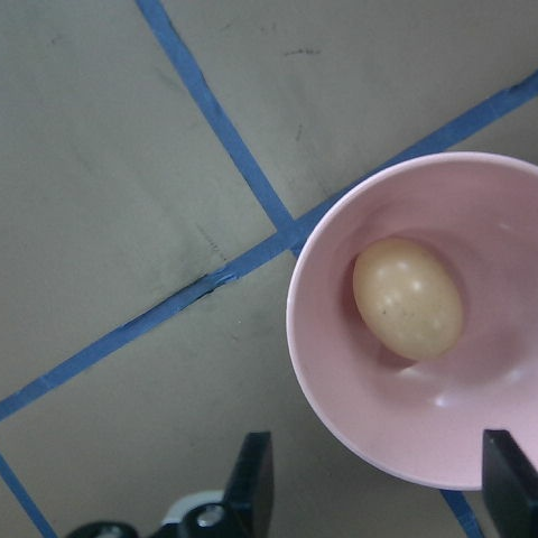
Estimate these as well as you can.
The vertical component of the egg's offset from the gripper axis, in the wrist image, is 0.038 m up.
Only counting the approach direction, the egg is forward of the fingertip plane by 0.070 m.
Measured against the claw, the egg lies right.
